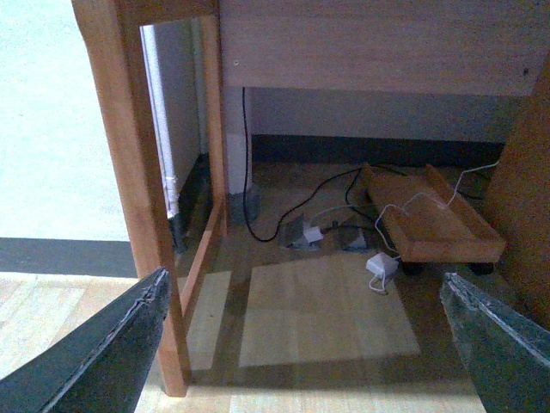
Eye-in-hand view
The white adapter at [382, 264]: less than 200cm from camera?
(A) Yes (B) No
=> (A)
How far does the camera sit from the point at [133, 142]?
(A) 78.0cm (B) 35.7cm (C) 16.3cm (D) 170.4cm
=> (B)
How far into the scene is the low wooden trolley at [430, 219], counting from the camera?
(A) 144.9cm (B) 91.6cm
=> (B)
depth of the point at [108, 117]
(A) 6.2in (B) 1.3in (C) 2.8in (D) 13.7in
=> (D)
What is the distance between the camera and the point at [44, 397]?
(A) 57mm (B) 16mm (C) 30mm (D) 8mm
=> (A)
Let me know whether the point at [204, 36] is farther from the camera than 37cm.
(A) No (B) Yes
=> (B)
